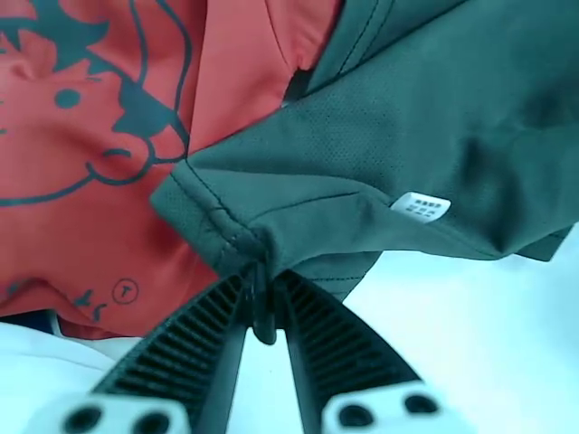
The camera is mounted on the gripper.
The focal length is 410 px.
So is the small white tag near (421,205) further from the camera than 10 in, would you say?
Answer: no
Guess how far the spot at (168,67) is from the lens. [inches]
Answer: roughly 7.0 in
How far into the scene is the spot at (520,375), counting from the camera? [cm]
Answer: roughly 18.5 cm
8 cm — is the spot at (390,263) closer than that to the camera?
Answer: no
